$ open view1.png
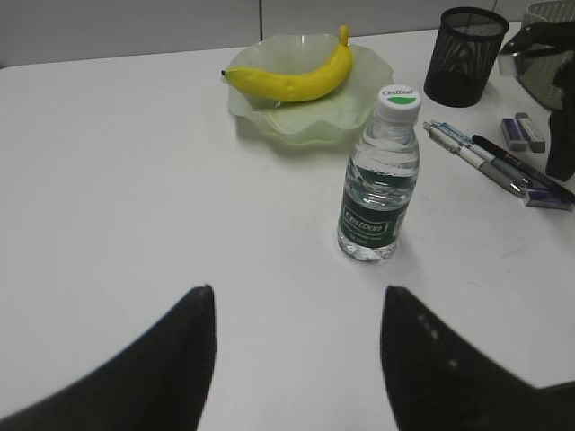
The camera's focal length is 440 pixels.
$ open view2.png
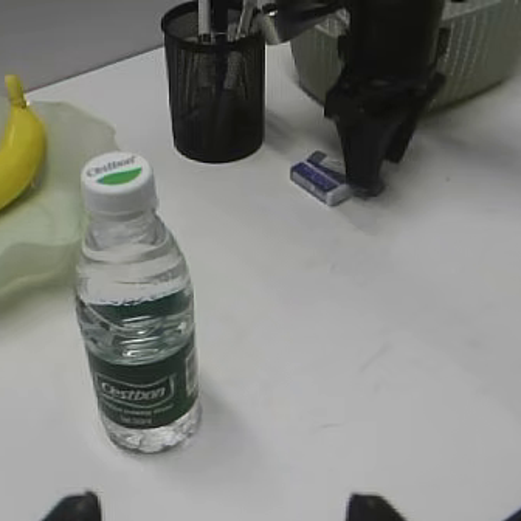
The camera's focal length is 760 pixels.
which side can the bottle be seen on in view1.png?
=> right
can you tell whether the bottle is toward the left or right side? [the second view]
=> left
